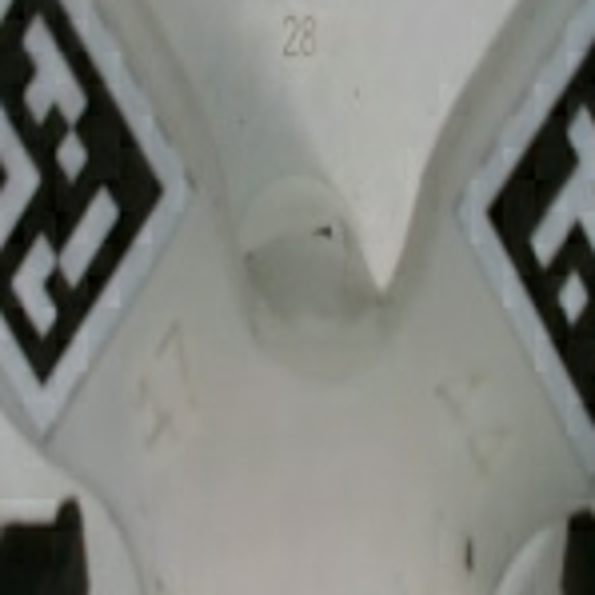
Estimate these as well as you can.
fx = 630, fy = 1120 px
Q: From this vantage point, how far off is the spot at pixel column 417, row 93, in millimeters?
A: Approximately 178 millimeters
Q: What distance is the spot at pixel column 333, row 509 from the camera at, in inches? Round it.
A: Approximately 3 inches
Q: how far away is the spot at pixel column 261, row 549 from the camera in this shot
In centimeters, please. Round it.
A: Approximately 8 centimeters
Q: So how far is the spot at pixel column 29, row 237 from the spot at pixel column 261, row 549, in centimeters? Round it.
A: Approximately 3 centimeters
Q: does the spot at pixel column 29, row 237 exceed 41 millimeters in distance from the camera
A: Yep
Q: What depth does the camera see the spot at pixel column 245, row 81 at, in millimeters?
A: Approximately 178 millimeters
